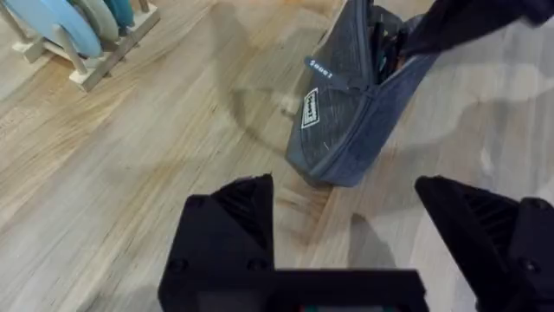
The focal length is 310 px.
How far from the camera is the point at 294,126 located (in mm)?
316

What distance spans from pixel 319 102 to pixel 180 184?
0.148 meters

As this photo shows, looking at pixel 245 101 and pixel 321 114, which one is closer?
pixel 321 114

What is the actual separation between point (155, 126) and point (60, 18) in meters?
0.113

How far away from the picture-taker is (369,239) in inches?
11.63

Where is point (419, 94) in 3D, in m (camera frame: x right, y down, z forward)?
(0.175, -0.078, 0.382)

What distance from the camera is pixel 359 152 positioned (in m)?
0.277

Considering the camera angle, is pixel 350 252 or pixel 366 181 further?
pixel 366 181

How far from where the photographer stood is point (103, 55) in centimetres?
31.8

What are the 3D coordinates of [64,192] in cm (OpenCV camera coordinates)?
(-18.1, 2.9, 27.2)

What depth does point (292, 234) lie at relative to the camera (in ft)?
0.940

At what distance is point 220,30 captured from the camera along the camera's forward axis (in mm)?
376

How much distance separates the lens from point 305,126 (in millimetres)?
292

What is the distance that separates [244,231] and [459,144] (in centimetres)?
32.9

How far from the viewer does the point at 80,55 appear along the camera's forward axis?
0.312m

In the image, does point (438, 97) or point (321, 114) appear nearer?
point (321, 114)

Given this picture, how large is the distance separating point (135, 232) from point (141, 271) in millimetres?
33

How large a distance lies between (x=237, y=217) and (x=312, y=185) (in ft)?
0.609

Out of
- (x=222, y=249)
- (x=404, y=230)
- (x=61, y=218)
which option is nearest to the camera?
(x=222, y=249)

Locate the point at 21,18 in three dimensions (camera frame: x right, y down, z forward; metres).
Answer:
(-0.232, -0.129, 0.289)

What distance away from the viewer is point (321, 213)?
0.982ft

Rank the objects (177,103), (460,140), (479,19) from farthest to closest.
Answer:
(460,140) → (177,103) → (479,19)

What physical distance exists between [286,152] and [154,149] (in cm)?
12.8
